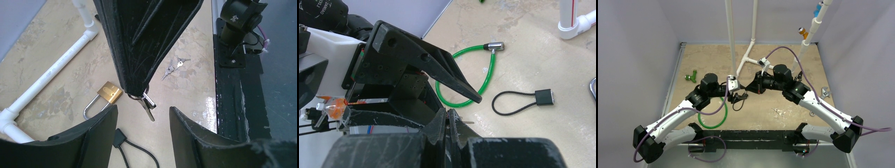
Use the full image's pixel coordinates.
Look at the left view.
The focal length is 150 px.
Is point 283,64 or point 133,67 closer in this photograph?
point 133,67

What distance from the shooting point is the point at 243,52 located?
43.5 cm

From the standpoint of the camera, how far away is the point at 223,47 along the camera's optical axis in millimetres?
447

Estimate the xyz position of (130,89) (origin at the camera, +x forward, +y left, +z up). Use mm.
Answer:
(103, 14, -3)

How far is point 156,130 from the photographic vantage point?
362mm

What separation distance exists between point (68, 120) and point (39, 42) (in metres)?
0.34

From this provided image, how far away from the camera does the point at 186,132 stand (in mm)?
84

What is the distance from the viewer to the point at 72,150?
0.06 meters

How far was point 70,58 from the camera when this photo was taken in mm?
472

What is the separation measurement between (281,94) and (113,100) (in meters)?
0.42

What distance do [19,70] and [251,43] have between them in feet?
2.43

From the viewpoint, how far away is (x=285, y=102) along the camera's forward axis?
0.36 m

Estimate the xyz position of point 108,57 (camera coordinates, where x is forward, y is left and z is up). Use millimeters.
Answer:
(480, 135, 89)

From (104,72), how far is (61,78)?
13.5 centimetres

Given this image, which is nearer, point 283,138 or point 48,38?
point 283,138

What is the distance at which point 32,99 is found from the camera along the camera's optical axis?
0.43m

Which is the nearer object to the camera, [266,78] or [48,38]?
[266,78]
